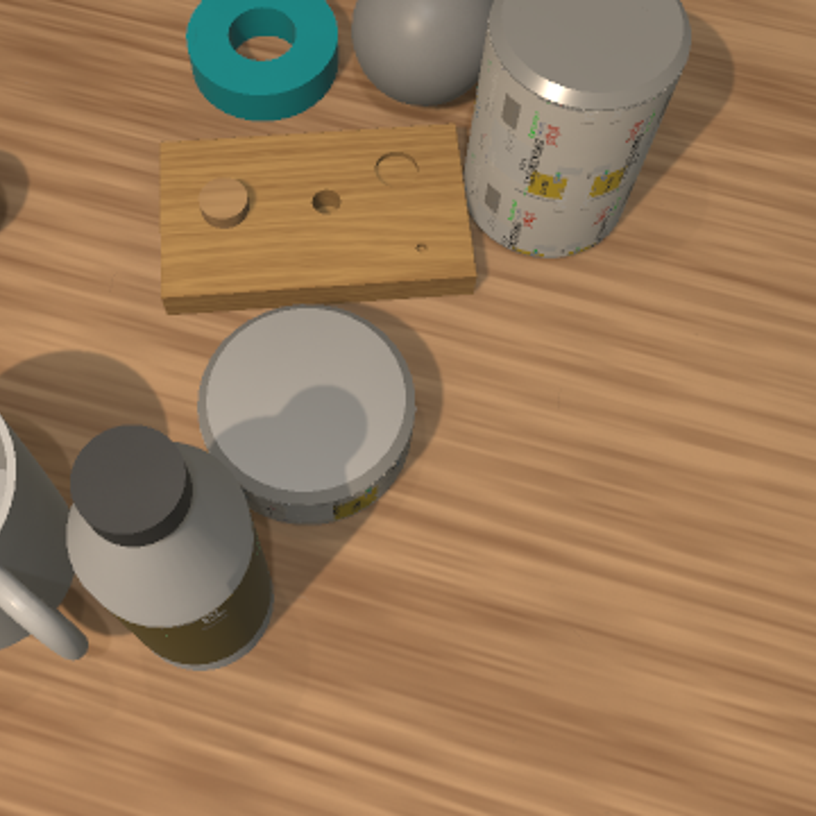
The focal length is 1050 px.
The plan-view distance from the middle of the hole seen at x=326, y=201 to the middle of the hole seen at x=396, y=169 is 3.6 centimeters.
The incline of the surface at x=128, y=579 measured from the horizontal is 64°.
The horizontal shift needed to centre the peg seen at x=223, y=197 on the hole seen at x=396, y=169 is 7.8 centimeters.
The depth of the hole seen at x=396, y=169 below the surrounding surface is 0.4 centimeters.
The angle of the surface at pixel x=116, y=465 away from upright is 90°.
